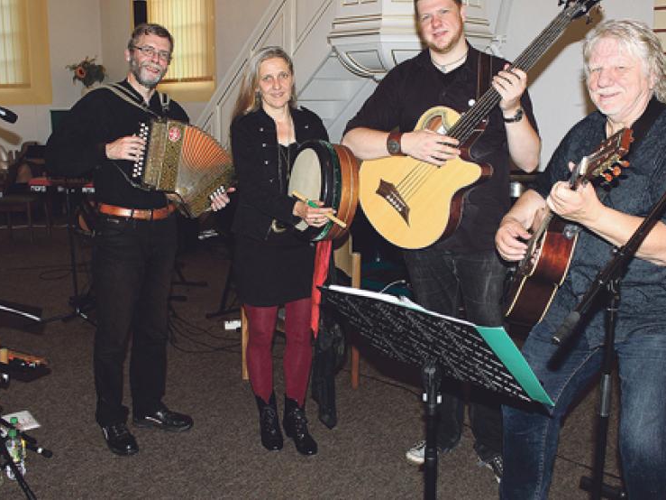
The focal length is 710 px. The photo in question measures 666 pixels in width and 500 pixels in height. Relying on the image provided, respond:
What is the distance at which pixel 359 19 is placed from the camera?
17.1ft

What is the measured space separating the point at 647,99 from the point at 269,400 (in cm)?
216

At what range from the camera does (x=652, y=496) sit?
1.93 m

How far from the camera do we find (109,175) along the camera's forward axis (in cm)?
314

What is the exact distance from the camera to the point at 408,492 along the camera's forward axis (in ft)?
9.83

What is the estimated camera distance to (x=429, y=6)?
105 inches

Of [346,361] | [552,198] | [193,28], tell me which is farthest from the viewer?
[193,28]

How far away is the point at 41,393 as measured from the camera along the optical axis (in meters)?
4.07

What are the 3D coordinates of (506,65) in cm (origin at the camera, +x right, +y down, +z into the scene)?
(68, -72, 278)

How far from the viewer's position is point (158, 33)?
311cm

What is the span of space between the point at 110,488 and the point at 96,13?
1018cm

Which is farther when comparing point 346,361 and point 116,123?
point 346,361

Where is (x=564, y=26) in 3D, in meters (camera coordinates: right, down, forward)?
(0.82, -0.79, 2.49)

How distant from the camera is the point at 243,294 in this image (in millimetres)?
3240

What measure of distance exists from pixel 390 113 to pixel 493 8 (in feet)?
10.2

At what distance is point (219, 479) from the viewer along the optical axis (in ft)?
10.2

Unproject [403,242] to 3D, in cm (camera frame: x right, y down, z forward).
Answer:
(29, -3, 294)

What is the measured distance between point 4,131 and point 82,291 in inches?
222

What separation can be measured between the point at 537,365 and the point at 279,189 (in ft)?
4.67

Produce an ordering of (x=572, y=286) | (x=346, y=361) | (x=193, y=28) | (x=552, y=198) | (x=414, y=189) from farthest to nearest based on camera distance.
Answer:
(x=193, y=28), (x=346, y=361), (x=414, y=189), (x=572, y=286), (x=552, y=198)

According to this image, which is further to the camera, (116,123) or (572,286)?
(116,123)

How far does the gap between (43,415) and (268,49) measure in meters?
2.24

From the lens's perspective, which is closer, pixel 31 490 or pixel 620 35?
pixel 620 35
